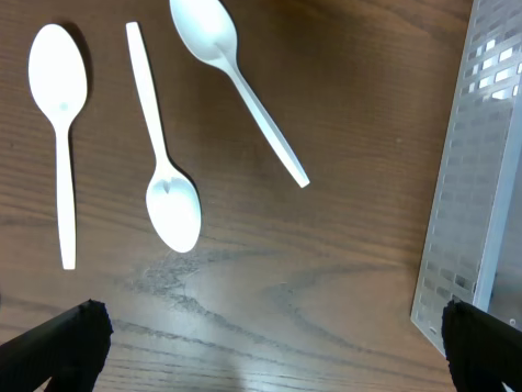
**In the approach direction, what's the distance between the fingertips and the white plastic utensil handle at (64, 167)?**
I'd say 6.5in.

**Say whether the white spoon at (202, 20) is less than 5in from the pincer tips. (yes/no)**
No

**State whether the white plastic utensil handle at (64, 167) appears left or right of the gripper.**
Pretty sure it's left.

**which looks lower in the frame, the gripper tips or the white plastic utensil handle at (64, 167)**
In the frame, the gripper tips appear lower than the white plastic utensil handle at (64, 167).

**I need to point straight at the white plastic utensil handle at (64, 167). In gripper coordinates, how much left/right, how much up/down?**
Move the gripper 5.8in left and 0.8in down.

